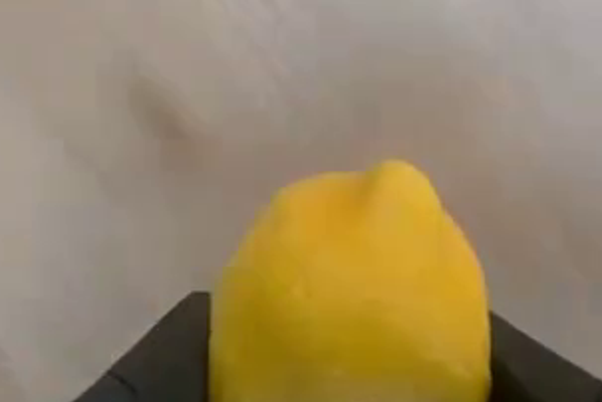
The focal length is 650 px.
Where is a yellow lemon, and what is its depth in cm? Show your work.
Location: (350, 303)
Edges: (211, 363), (487, 359)
Apparent span = sqrt((487 - 211)^2 + (363 - 359)^2) = 276 px
Physical span ≈ 3.5 cm
Depth = focal length * physical span / apparent span = 650 * 3.5 / 276 = 8.2 cm
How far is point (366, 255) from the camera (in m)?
0.08
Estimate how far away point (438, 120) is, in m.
0.14
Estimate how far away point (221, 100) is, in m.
0.14
